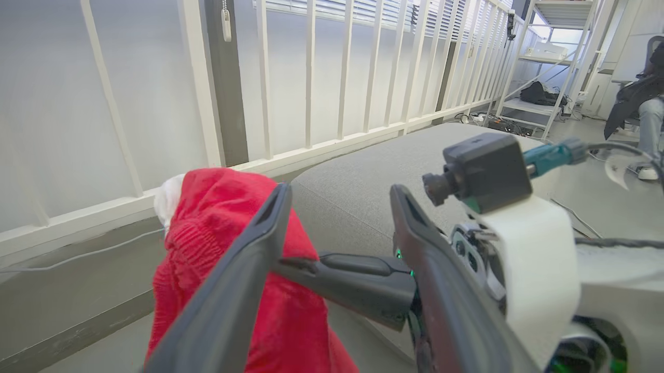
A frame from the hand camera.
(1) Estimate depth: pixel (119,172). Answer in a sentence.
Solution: Its depth is about 79.6cm.
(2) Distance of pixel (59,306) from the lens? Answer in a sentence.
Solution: It's 55.0cm away.
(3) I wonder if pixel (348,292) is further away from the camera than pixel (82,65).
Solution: No.
